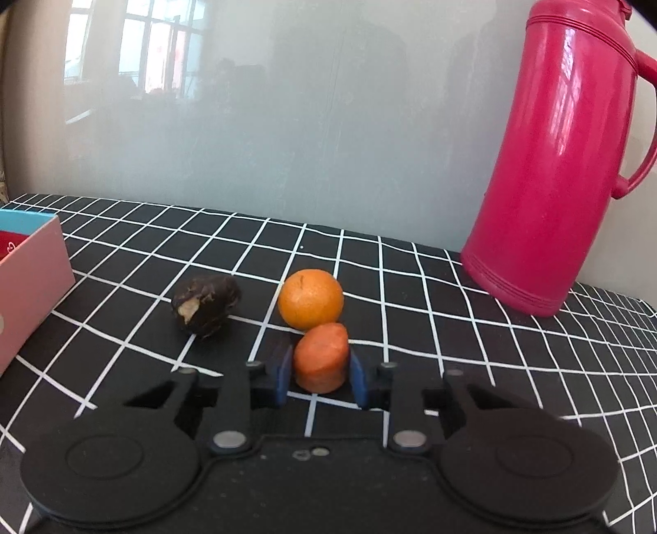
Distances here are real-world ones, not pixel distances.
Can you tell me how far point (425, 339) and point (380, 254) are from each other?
0.363ft

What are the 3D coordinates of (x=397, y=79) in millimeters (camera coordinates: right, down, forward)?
(78, -204, 259)

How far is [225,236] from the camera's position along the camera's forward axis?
0.27 m

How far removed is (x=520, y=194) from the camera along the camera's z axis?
222 millimetres

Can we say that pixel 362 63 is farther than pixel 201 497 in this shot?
Yes

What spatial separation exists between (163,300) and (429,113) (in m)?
0.30

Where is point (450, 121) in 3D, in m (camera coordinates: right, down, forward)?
(0.137, -0.168, 0.275)

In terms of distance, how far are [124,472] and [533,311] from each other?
1.024 ft

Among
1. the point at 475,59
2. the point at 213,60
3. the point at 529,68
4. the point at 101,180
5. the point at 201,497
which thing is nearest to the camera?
the point at 201,497

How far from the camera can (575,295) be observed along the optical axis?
29.3cm

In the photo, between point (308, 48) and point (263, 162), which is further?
point (263, 162)

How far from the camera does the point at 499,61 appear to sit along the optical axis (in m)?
0.23

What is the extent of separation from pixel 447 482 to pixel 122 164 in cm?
44.9

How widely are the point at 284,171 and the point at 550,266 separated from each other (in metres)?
0.29

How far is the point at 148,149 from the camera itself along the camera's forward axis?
0.32m

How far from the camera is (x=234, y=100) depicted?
0.28 metres

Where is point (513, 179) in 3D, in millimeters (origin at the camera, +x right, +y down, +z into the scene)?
(173, -90, 226)

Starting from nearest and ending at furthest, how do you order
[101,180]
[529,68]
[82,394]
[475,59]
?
[82,394] → [529,68] → [475,59] → [101,180]

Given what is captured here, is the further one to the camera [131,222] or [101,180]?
[101,180]

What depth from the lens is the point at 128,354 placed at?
149 mm

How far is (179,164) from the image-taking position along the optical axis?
32.6 centimetres

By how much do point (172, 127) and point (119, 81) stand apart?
0.11m

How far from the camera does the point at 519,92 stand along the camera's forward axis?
20.0 cm
